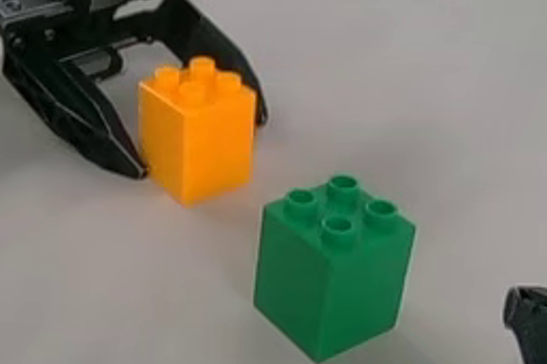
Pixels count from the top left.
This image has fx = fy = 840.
**Question:** Tell me the width of the orange cube at pixel (x=201, y=107) in the real world. Use centimeters. Leave out the unit.
**Answer:** 4.2

**Question:** How far is the green cube at pixel (x=337, y=243) from where the picture was taken (centimeters)? Leave out the unit.
**Answer:** 22.9

**Question:** Report the point-to-point distance between the orange cube at pixel (x=201, y=107) and the green cube at pixel (x=337, y=243). Use centimeters. Leave out the unit.
**Answer:** 8.9

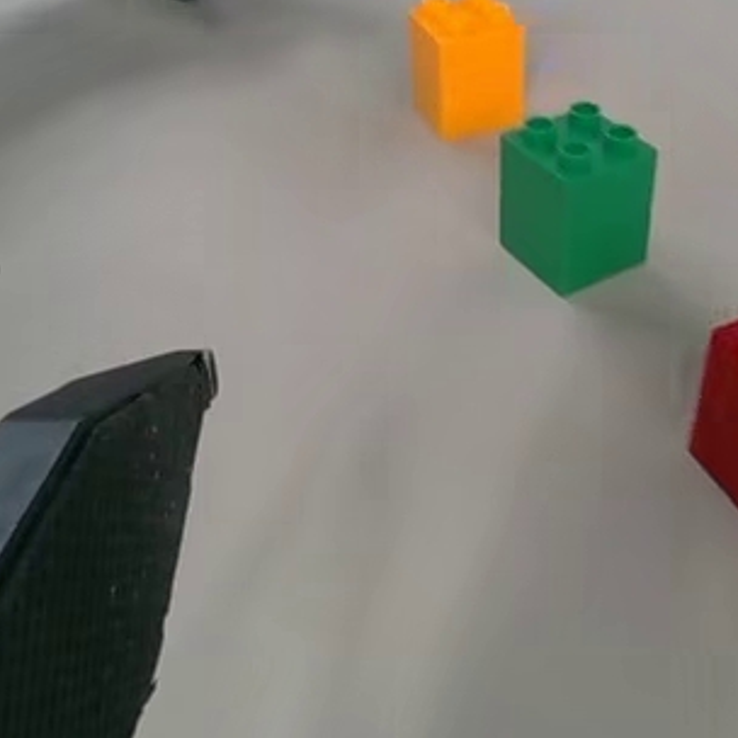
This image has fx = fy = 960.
**Question:** Tell me the width of the green cube at pixel (x=576, y=173) in the real world. Use centimeters. Leave out the unit.
**Answer:** 4.3

**Question:** How far is the orange cube at pixel (x=469, y=40) from where the picture was taken (centimeters)? Leave out the unit.
**Answer:** 32.2

**Question:** Report the point-to-point distance between the green cube at pixel (x=576, y=173) and the orange cube at pixel (x=469, y=40). Use centimeters. Leave out the unit.
**Answer:** 9.3

